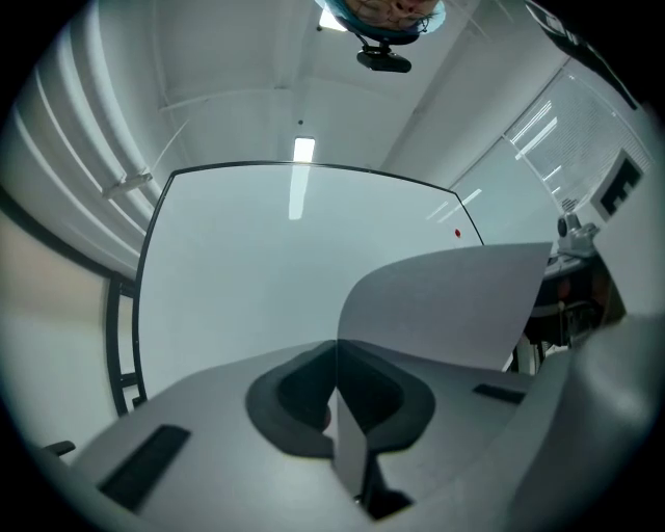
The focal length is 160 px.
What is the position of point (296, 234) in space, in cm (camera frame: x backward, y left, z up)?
(-32.8, 8.0, 6.7)

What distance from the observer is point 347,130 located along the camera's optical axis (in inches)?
66.53

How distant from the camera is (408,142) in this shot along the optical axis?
6.457 feet

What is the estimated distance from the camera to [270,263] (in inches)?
11.40

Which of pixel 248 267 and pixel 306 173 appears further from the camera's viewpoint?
pixel 306 173

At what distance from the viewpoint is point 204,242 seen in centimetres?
26.6

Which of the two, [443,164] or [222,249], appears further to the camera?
[443,164]

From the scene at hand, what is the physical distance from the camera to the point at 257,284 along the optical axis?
0.268 meters

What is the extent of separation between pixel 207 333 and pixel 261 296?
0.381 feet

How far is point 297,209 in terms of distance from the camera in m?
0.354

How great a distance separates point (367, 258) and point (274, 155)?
2.180 meters

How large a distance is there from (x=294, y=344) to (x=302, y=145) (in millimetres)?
1786

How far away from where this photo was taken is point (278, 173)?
385 millimetres

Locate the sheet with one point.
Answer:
(446, 302)

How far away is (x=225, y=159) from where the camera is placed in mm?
1529

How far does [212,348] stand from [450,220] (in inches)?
32.08

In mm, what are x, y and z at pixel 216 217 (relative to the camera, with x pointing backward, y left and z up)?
(-292, 259, 106)

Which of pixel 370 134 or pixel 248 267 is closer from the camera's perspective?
pixel 248 267
